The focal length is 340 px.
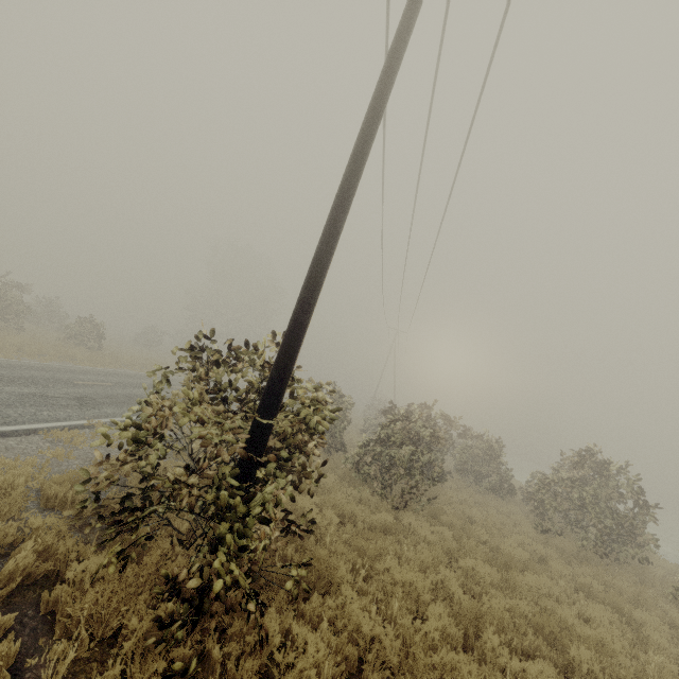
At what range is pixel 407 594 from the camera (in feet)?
19.9

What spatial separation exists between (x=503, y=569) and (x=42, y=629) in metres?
8.06

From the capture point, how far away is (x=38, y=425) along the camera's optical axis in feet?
26.4

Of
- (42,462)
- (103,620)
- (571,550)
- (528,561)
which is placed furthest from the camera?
(571,550)

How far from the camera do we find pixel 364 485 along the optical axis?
458 inches

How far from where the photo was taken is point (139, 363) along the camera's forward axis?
82.8ft

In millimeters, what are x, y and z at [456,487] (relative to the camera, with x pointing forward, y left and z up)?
(15461, -5339, -6740)

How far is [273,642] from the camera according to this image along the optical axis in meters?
3.93

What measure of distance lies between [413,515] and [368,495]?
1485 mm

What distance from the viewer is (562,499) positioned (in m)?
12.5

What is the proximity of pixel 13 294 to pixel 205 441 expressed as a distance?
24.8 metres

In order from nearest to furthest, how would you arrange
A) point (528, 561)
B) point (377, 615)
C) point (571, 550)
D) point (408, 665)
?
point (408, 665) < point (377, 615) < point (528, 561) < point (571, 550)

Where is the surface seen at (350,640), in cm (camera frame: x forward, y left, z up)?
(469, -15, -416)

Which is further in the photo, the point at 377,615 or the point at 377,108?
the point at 377,615

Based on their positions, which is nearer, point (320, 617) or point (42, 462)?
point (320, 617)

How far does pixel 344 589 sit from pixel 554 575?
22.3 ft

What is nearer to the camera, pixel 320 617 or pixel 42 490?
pixel 320 617

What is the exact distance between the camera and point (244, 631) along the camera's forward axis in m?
4.02

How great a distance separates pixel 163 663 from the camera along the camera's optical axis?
10.4ft

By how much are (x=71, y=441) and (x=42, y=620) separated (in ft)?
17.7

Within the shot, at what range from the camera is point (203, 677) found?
3.65 metres

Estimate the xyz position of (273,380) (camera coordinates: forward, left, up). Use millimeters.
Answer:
(4293, 838, -516)

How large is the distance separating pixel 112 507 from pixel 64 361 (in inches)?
639
